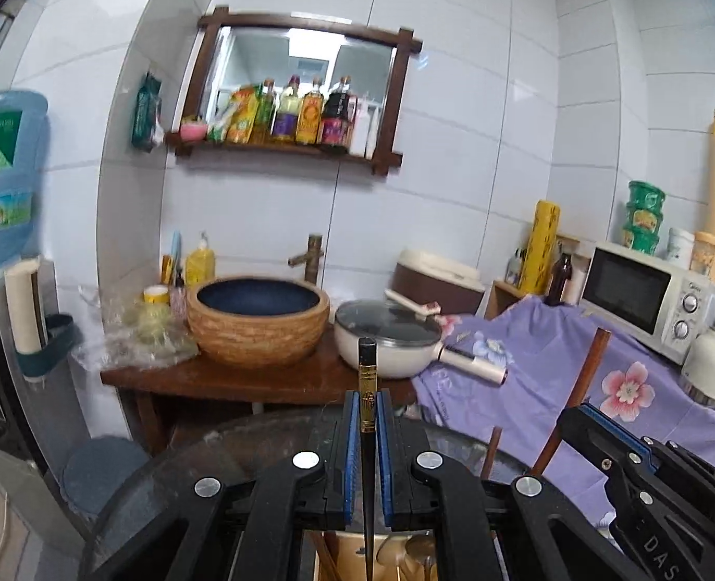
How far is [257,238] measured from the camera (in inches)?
40.20

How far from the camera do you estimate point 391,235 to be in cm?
111.3

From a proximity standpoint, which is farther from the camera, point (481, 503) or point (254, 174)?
point (254, 174)

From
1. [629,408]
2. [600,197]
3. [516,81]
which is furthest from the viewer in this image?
[516,81]

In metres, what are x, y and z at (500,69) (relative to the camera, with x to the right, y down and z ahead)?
(0.565, -0.920, 0.980)

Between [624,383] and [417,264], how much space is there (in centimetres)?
69.4

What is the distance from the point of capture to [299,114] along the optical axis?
858 millimetres

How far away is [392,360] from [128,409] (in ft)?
2.444

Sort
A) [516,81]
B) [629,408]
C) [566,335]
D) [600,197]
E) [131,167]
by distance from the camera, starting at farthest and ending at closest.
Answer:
[516,81] → [600,197] → [566,335] → [131,167] → [629,408]

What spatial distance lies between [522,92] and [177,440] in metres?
1.763

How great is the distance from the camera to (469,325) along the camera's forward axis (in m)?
0.890

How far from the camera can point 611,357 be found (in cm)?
65.7

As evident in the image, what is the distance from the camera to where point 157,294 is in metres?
0.831

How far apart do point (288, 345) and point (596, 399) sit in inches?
31.90

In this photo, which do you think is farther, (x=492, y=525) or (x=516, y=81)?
(x=516, y=81)

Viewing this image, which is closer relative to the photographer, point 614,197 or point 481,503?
point 481,503

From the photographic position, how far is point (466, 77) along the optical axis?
977mm

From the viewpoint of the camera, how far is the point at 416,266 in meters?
0.945

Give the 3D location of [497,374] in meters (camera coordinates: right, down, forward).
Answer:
(0.336, 0.198, 0.698)

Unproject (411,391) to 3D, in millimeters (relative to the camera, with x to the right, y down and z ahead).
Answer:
(134, 247, 753)

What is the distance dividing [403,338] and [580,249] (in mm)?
788

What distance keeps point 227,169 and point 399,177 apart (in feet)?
1.907

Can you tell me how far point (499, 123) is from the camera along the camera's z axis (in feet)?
3.456
